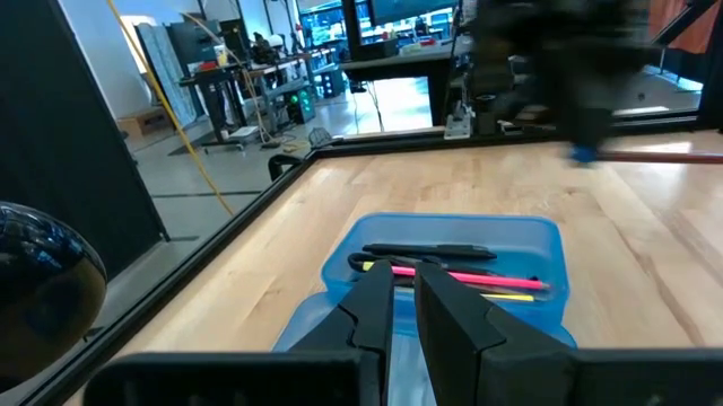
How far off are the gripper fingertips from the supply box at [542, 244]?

Something like 0.32 meters.

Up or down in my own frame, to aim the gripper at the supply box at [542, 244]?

Go down.

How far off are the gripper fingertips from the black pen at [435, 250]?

Something like 0.31 meters.

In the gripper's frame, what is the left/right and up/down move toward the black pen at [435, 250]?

You'd move 0.07 meters to the right and 0.13 meters down.

